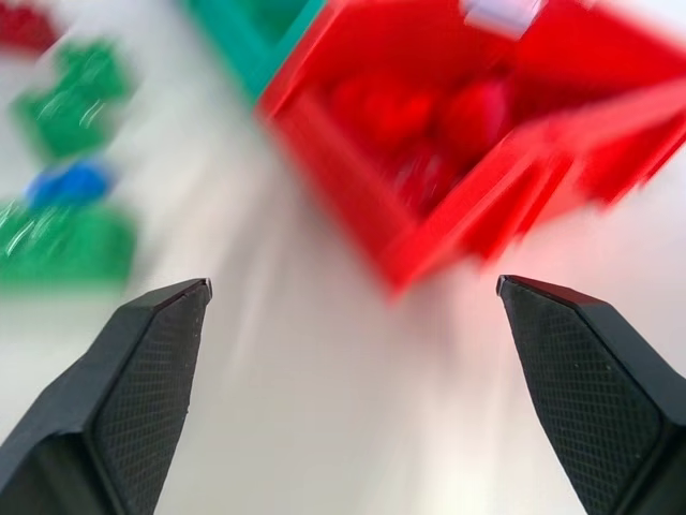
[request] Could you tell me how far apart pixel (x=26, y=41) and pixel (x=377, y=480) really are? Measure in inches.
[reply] 11.6 inches.
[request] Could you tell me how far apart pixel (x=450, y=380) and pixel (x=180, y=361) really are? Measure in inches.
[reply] 3.7 inches.
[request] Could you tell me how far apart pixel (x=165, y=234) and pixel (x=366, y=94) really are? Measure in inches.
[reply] 4.2 inches.
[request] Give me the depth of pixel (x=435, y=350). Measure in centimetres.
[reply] 14.9 centimetres.
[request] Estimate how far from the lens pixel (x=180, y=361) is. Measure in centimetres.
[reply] 8.3 centimetres.
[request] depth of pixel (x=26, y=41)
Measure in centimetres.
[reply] 24.3 centimetres.
